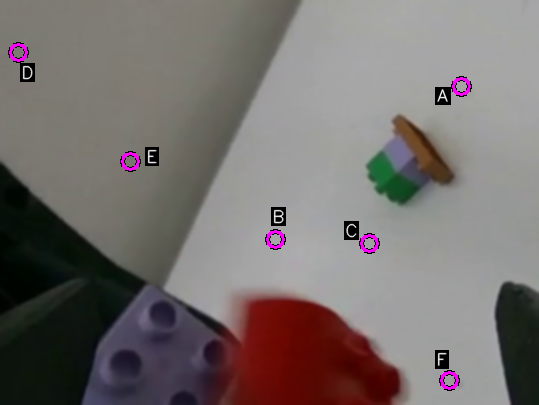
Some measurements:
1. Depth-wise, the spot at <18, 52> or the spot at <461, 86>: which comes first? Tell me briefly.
The spot at <461, 86> is the nearer one.
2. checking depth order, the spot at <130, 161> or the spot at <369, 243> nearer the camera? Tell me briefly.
The spot at <369, 243> is closer to the camera.
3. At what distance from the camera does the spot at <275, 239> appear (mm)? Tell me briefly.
I'd estimate 662 millimetres.
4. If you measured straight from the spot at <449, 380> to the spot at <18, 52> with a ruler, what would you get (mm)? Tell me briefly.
They're about 516 millimetres apart.
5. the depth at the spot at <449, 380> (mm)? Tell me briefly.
Depth: 464 millimetres.
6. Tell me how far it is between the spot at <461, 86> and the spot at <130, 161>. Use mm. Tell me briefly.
About 386 millimetres apart.
